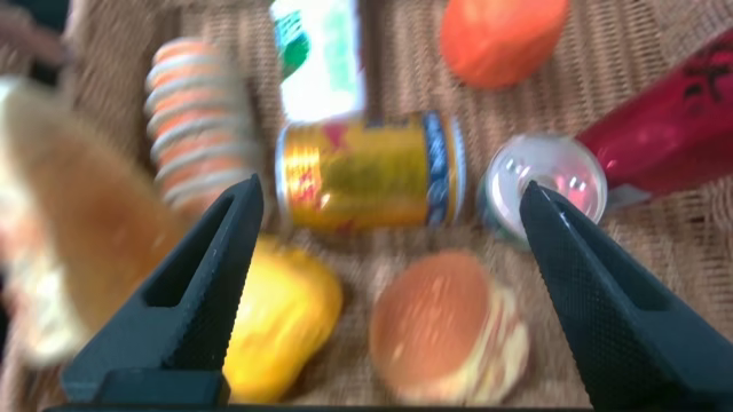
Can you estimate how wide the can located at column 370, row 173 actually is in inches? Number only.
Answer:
2.2
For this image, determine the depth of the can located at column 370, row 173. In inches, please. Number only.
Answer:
7.3
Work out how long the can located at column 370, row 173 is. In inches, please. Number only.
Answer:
3.8
